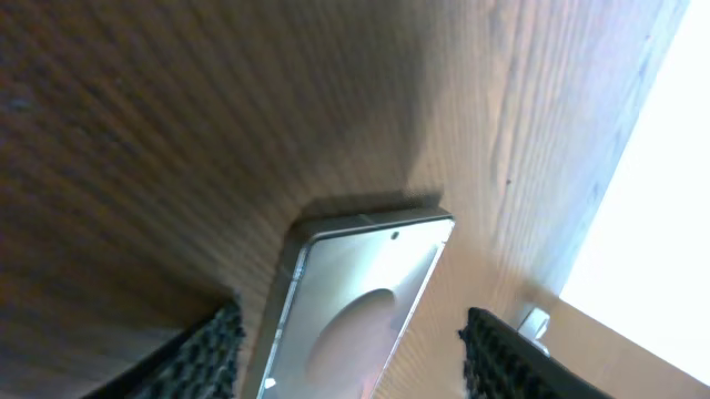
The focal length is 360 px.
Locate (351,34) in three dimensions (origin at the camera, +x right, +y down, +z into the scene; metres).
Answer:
(-0.002, -0.039, 0.084)

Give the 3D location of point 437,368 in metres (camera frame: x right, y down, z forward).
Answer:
(0.072, 0.153, 0.325)

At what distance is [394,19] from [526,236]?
0.955 feet

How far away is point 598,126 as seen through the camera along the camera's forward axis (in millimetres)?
333

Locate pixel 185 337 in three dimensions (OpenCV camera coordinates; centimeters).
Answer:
(-3.6, 2.9, 7.5)

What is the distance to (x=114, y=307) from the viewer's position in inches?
2.95

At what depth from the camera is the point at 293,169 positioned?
0.300 feet

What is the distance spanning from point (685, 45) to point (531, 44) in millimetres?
388

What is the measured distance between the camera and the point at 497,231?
25.4 centimetres

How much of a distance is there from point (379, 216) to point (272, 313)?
46 millimetres

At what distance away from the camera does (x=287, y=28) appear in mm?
72

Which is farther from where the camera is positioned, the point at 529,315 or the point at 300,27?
the point at 529,315

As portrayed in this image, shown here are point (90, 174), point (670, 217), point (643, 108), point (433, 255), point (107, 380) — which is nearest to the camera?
point (90, 174)

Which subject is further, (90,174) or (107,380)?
(107,380)

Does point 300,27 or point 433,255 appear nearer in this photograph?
point 300,27

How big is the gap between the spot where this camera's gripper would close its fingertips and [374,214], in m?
0.041

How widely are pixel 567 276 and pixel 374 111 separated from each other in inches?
39.03

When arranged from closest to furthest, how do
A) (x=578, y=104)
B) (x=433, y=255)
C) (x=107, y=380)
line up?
(x=107, y=380)
(x=433, y=255)
(x=578, y=104)

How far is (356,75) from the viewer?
9.1 cm

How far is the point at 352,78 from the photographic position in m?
0.091

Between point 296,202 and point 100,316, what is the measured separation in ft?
0.163

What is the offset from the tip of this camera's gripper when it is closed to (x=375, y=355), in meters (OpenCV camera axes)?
(0.009, 0.040, 0.075)

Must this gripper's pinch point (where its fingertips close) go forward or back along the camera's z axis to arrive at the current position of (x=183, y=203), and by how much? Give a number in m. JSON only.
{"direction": "back", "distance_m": 0.021}

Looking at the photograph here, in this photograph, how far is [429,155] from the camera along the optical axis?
0.446 feet

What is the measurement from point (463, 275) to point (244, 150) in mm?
200

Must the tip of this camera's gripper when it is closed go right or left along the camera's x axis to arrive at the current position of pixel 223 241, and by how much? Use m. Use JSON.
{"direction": "left", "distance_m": 0.032}

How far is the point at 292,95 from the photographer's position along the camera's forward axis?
81 mm
